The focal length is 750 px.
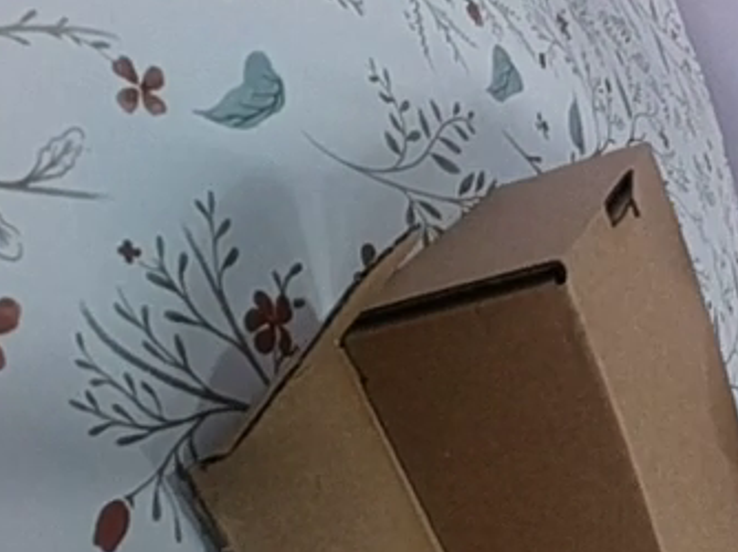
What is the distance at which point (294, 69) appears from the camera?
0.540 ft

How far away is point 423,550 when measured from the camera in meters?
0.154

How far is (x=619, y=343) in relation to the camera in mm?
136

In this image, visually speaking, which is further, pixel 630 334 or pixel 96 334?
pixel 630 334

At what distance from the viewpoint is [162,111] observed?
0.131m

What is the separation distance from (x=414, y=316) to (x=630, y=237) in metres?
0.052

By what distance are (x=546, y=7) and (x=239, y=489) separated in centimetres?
27.1

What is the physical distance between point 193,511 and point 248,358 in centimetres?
3.0

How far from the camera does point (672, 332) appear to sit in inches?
6.48

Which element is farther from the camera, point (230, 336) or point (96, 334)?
point (230, 336)

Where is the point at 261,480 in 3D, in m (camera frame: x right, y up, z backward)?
(-0.018, -0.035, -0.127)

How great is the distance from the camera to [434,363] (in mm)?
142

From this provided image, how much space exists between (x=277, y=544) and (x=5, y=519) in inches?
1.95

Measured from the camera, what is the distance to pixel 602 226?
143 millimetres

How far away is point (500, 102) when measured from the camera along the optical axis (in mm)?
247

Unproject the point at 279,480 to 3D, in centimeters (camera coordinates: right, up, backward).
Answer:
(-1.6, -3.6, -12.9)

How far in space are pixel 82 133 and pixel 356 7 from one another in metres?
0.100

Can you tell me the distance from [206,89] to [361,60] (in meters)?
0.057

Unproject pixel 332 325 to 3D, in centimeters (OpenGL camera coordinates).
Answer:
(-0.7, -1.0, -15.1)

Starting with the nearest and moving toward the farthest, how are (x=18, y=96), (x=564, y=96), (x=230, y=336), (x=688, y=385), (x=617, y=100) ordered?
(x=18, y=96)
(x=230, y=336)
(x=688, y=385)
(x=564, y=96)
(x=617, y=100)

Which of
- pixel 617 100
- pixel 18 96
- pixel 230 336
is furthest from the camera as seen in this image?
pixel 617 100

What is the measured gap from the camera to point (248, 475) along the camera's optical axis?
12.4 cm

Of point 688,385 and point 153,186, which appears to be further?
point 688,385
